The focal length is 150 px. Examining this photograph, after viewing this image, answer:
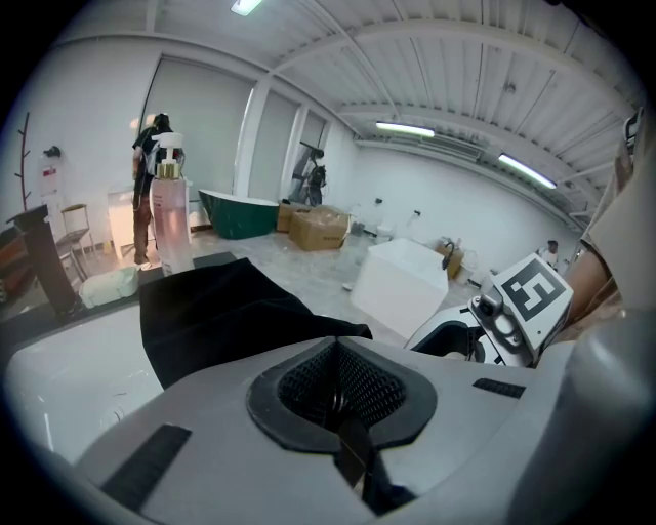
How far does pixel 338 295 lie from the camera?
1.615m

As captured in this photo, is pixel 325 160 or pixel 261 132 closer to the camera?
pixel 261 132

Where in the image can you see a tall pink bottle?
[172, 210]

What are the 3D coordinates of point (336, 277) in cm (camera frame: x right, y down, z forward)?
(3.2, 19.8, 192.3)

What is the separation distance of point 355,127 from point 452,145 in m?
2.487

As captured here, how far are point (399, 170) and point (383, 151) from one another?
0.770 meters

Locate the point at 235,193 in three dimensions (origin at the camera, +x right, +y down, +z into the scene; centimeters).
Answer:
(-173.2, -119.8, 233.0)

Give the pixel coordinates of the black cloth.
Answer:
[219, 308]

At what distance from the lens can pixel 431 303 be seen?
108.6 centimetres

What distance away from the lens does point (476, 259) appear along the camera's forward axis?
2.809m

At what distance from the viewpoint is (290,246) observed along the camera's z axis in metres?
2.375

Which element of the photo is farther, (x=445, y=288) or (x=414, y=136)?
(x=414, y=136)

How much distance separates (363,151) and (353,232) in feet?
8.411

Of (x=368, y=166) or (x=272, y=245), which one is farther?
(x=368, y=166)

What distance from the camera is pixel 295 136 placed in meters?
2.597

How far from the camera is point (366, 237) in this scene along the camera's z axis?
13.710 ft

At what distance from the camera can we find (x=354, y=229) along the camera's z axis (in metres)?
4.441

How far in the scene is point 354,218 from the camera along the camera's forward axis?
444.0 centimetres

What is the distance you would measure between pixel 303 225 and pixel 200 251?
57.50 inches
